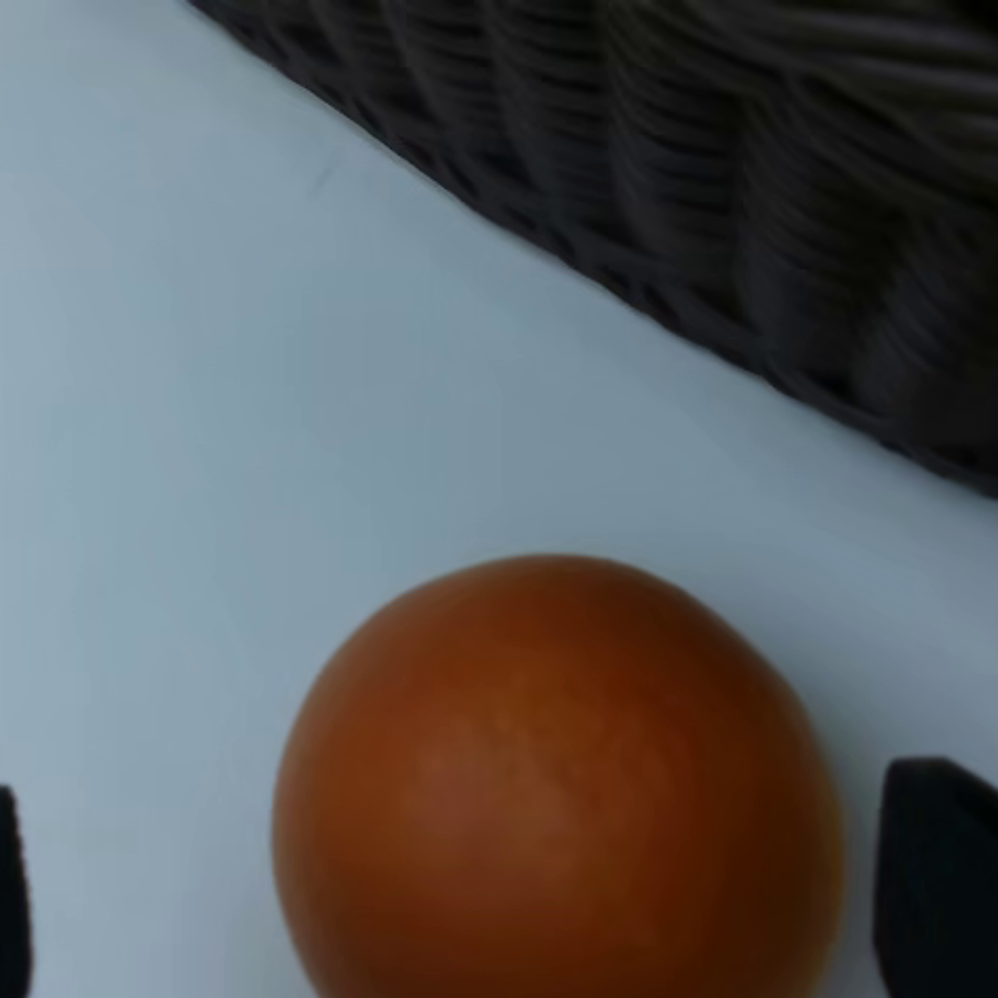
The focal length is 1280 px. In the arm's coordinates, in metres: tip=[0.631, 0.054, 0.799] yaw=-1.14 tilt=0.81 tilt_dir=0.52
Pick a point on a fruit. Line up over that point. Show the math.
Fruit: at (554, 782)
Where the gripper would land: (440, 847)
Error right in the image ~ 0.011 m
Error up in the image ~ 0.006 m
Image right, in the arm's axes = (cos(yaw), sin(yaw)) = (cos(-1.14), sin(-1.14)) = (0.418, -0.909)
Image up, in the arm's axes = (-sin(yaw), cos(yaw)) = (0.909, 0.418)
Move = error right * image right + error up * image up = 0.011 * (0.418, -0.909) + 0.006 * (0.909, 0.418) = (0.010, -0.007) m
Goal = tip + move = (0.631, 0.054) + (0.010, -0.007) = (0.641, 0.047) m
Distance to move = sqrt(0.010**2 + (-0.007)**2) = 0.012 m
Lined up to begin with (within 0.02 m)? 0.012 < 0.02, so yes
